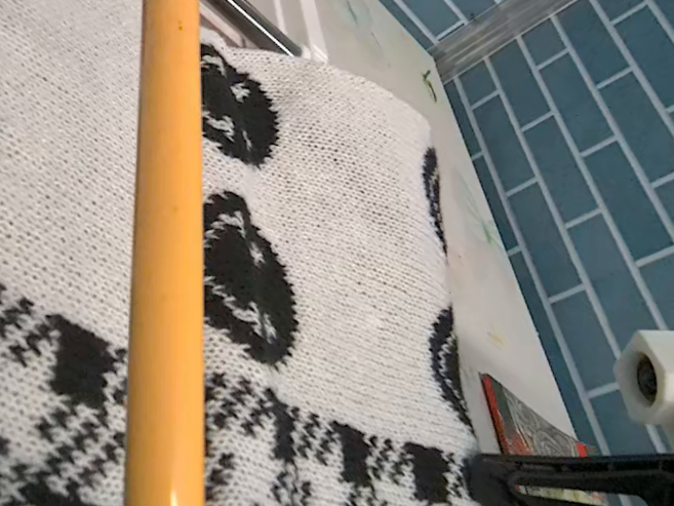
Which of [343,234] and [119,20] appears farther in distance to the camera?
[343,234]

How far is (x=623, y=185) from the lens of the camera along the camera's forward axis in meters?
0.749

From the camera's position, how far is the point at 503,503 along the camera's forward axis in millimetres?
294

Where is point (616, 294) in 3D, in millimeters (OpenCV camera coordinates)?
(243, 29, 726)

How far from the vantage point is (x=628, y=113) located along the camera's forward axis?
2.516ft

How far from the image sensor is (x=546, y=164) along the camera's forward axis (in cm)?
79.5

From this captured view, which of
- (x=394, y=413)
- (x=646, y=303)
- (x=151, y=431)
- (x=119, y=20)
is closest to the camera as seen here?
(x=151, y=431)

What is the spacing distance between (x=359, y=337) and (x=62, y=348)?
0.428 feet

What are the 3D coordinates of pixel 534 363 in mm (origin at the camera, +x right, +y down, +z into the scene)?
(153, 81, 648)

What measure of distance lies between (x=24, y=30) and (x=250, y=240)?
10.0 cm

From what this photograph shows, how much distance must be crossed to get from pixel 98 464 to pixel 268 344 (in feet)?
0.251

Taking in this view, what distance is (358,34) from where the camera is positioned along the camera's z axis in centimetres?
61.7

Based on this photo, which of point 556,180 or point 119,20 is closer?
point 119,20

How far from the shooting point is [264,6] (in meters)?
0.408

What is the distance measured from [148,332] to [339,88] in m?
0.225

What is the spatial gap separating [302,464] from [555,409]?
0.455 m

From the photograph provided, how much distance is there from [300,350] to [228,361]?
1.64 inches

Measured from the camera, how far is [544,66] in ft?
2.709

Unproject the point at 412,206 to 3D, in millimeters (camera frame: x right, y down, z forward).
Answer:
(29, -19, 310)

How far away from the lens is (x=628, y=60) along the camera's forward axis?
30.67 inches

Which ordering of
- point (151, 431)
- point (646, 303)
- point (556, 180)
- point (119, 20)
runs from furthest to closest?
point (556, 180) > point (646, 303) > point (119, 20) > point (151, 431)

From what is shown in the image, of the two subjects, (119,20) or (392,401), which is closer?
(119,20)

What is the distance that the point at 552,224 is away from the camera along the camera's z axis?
0.775m
